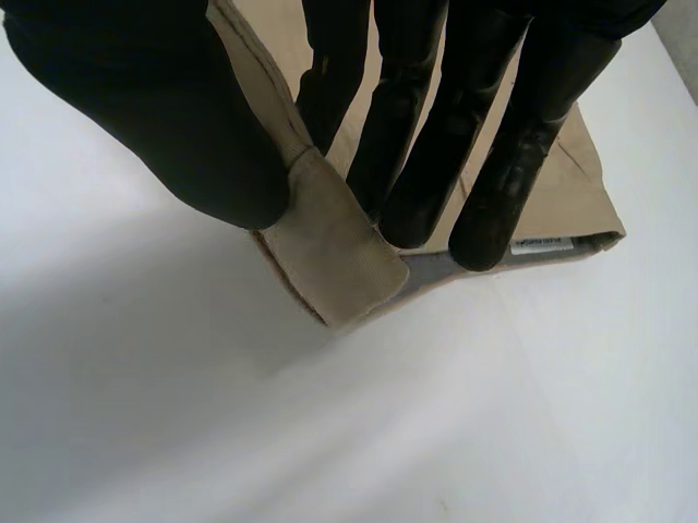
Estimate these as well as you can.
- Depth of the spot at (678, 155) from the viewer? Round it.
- Estimated at 54 centimeters.
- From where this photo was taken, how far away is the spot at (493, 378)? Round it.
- 27 centimeters or so.
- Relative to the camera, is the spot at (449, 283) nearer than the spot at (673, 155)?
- Yes.
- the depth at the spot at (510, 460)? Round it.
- About 26 centimeters from the camera.
